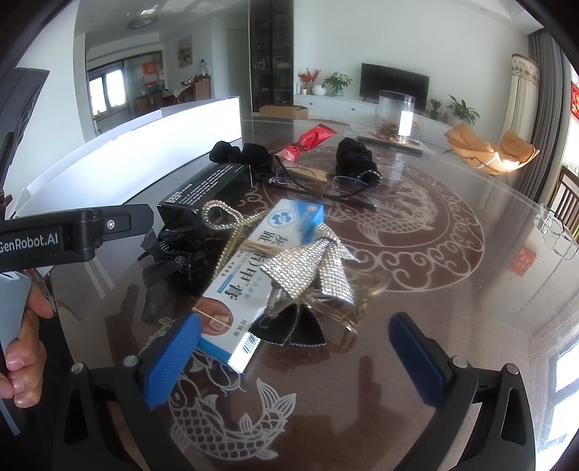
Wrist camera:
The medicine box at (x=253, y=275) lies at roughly 5 inches from the camera.
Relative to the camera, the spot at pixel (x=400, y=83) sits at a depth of 77 inches.
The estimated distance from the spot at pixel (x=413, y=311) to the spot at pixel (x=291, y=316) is 4 inches.
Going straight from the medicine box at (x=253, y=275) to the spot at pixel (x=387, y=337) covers 4 inches.
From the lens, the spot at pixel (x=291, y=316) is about 5 inches away.
